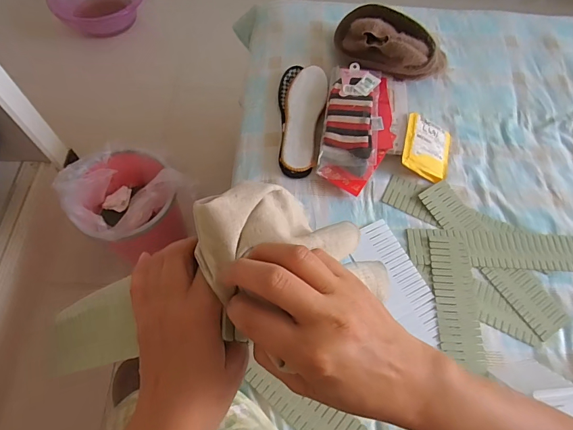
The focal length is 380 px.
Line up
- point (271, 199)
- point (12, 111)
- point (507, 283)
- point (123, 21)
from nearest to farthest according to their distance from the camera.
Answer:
1. point (271, 199)
2. point (507, 283)
3. point (12, 111)
4. point (123, 21)

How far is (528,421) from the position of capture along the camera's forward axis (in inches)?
9.32

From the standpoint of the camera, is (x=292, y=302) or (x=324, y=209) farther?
(x=324, y=209)

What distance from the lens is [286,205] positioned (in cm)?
28.9

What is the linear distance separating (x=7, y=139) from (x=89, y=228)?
1.360ft

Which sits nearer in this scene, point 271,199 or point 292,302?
point 292,302

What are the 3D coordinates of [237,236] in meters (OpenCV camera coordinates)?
(-0.032, 0.014, 0.248)

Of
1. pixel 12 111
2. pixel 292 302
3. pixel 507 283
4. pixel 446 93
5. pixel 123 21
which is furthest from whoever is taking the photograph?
pixel 123 21

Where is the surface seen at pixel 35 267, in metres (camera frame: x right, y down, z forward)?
(-0.683, 0.143, 1.048)

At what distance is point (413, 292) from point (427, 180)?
0.749ft

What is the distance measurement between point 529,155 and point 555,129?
0.301 feet

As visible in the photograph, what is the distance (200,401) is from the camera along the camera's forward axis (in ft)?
0.766

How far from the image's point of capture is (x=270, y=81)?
0.807 metres

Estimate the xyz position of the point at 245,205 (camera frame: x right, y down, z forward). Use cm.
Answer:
(-2.7, -0.6, 25.2)

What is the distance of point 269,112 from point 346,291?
62.7 centimetres

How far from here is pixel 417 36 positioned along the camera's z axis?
2.492ft

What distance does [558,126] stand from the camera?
79.0cm

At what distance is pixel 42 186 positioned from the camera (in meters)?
1.096

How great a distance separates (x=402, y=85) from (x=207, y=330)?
0.703 metres

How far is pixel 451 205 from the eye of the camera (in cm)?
70.1

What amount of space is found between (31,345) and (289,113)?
0.898 meters

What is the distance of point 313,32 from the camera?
0.864m

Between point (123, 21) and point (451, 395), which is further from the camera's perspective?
point (123, 21)
